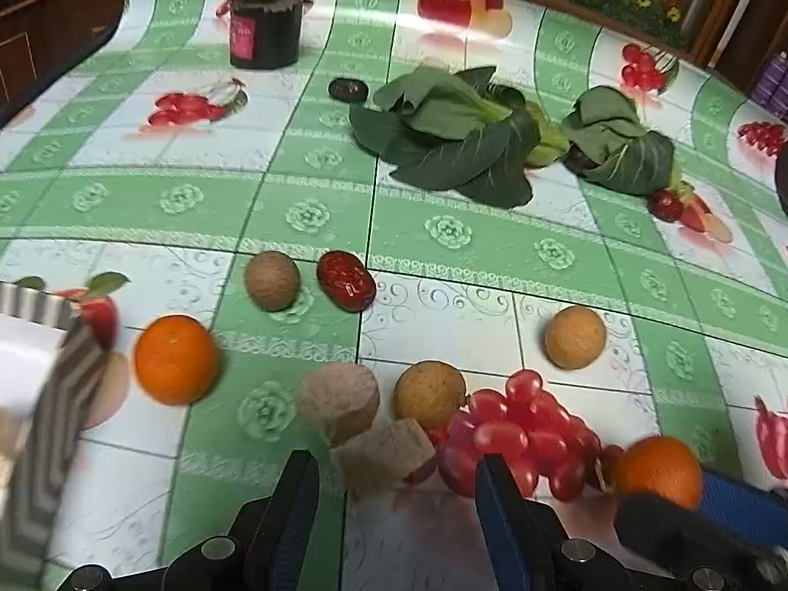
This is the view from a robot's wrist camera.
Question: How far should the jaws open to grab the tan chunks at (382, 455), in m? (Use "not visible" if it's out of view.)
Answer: 0.028 meters

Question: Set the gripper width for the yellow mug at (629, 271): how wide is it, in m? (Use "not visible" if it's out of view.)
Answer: not visible

